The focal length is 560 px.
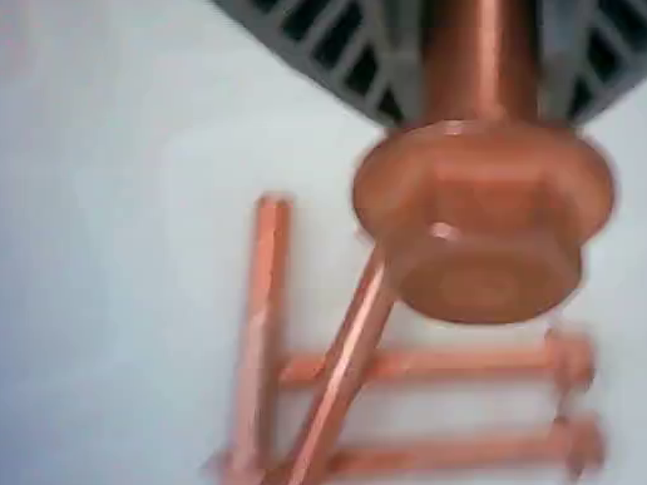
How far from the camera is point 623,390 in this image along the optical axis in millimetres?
276

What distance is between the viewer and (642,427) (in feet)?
0.891

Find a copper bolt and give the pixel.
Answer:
[484,223]

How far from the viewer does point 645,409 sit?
273 mm

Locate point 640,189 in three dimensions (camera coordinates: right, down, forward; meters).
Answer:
(0.162, -0.027, 0.288)

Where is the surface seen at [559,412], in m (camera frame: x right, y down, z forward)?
(0.117, 0.084, 0.278)

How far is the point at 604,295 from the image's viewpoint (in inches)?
11.20

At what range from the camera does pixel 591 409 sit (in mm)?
277

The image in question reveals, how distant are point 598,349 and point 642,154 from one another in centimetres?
10.2

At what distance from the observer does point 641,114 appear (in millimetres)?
293

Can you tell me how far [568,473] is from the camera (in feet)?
0.892

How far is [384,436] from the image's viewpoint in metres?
0.294

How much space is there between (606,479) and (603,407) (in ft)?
0.110
